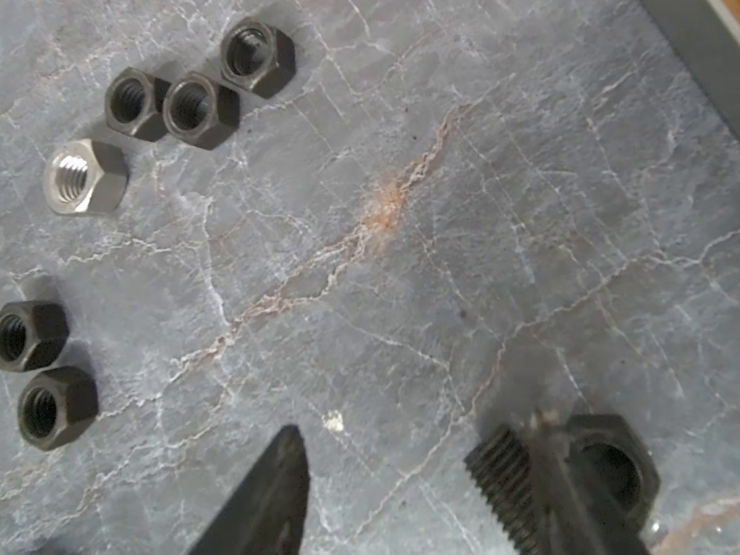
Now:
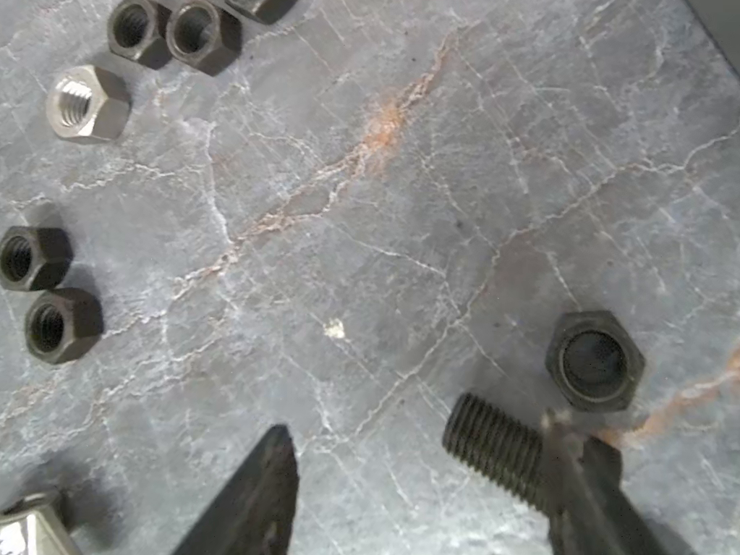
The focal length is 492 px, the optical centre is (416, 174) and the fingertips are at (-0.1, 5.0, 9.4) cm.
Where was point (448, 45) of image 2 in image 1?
[449, 124]
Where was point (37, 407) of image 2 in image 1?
[30, 489]
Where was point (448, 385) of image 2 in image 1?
[452, 487]
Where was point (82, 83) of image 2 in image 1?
[78, 157]
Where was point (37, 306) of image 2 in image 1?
[30, 388]
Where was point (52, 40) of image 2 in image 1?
[52, 108]
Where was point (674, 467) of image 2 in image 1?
out of view
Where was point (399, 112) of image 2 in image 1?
[400, 192]
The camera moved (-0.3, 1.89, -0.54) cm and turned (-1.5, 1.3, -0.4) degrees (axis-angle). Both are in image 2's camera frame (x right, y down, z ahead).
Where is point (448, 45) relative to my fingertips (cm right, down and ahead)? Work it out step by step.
In image 1: (449, 124)
Lens distortion: small, but non-square pixels can throw off triangulation
Depth ~ 14.8 cm
Right of the camera ~ 1.0 cm
Down from the camera ~ -3.6 cm
From the fingertips = (right, down, depth) - fingertips = (1.0, -3.6, 14.8) - (-0.1, 5.0, 9.4) = (1.1, -8.6, 5.4) cm
Between the fingers? no
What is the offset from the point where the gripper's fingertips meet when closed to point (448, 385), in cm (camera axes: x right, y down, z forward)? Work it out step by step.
In image 1: (452, 487)
Lens distortion: small
With the camera's turn undone = (452, 487) rotated by (1.5, -1.3, 0.4) degrees = (438, 469)
Disparity in y = 469 - 385 = 84 px
Pixels from centre = 469 - 174 = 295 px
Depth = (focal length * move down - pixels from centre * move ahead) / disparity = (492 * 1.89 - 295 * (-0.54)) / 84 = (929.88 - (-159.3)) / 84 = 1089.18 / 84 = 13.0 cm
Right of the camera ~ 0.8 cm
Down from the camera ~ 5.2 cm
From the fingertips = (right, down, depth) - fingertips = (0.8, 5.2, 13.0) - (-0.1, 5.0, 9.4) = (0.9, 0.2, 3.6) cm
Between the fingers? no
